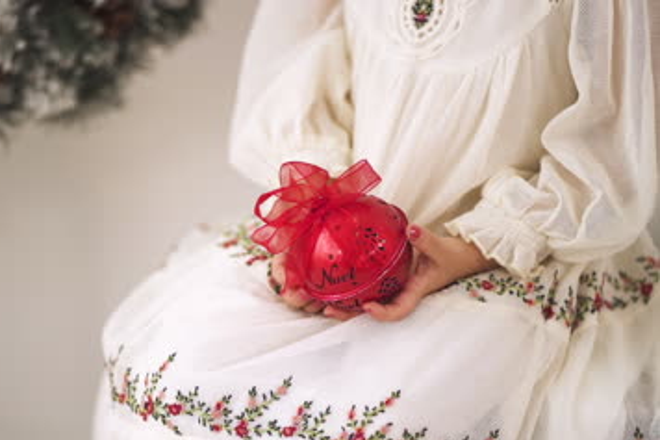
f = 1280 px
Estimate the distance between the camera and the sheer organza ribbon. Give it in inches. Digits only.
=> 32.4
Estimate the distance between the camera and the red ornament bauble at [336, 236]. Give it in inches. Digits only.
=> 31.5
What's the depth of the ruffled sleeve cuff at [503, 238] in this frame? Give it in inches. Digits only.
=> 34.0
